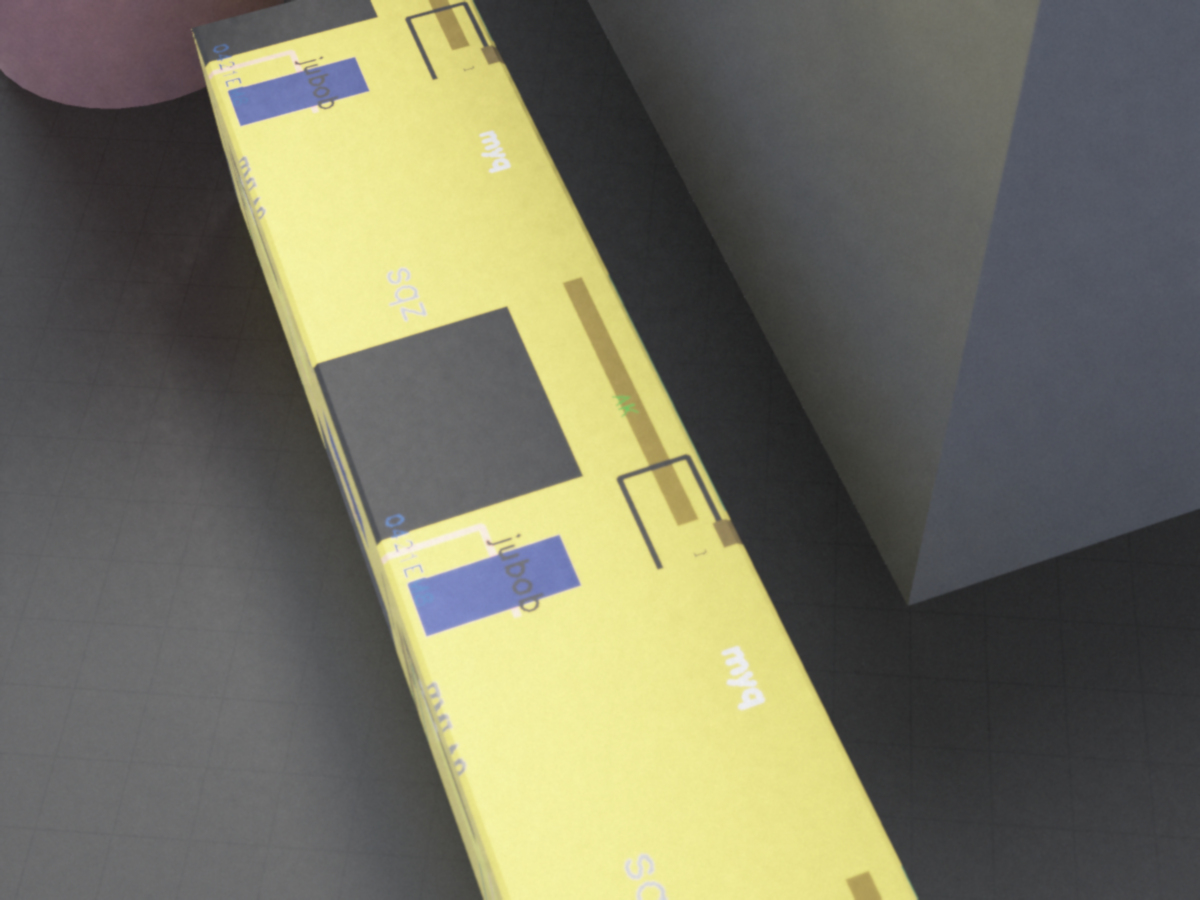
Could you estimate how far the spot at (403,104) is from the camera?
About 282mm
How far back from the lens is the spot at (337,271)?
About 263mm
How far into the scene is the spot at (1025,405), counting from the camera?
About 241mm
How far does the spot at (829,423) lie from the point of view of this shot?
About 286mm
What is the distance between the spot at (1025,405) and the spot at (368,562), measured point to point?
About 97mm
